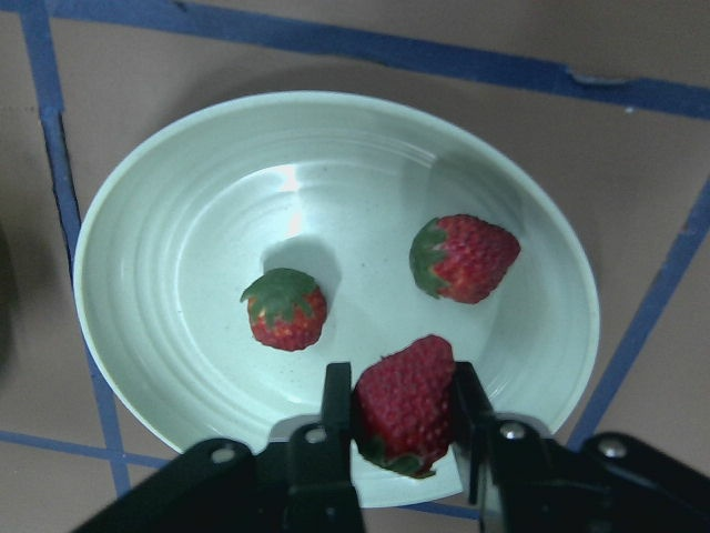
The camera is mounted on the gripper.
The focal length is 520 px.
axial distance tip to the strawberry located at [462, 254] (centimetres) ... 1.9
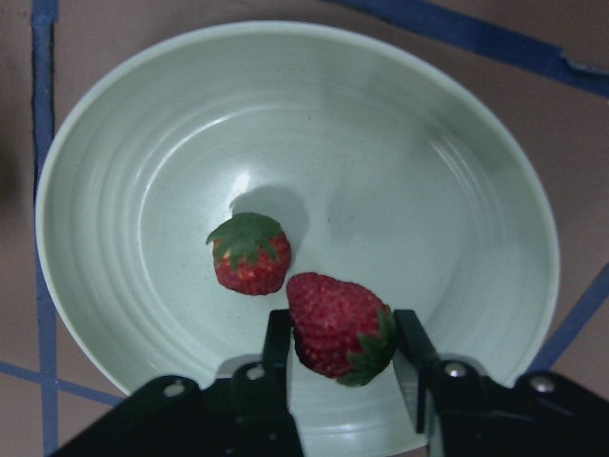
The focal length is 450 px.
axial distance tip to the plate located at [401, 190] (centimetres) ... 2.0
